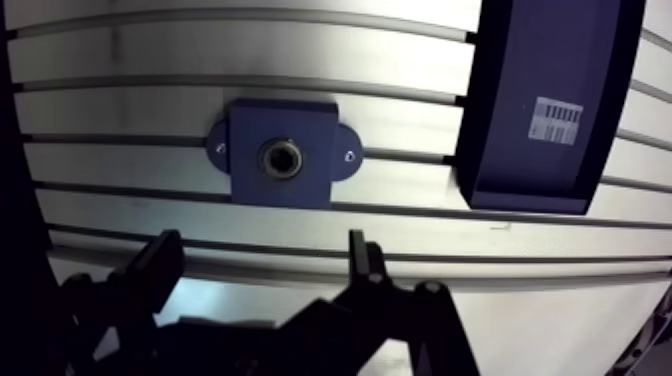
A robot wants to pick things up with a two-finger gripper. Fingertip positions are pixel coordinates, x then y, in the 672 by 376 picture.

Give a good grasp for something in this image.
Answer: [[224, 144], [343, 152]]

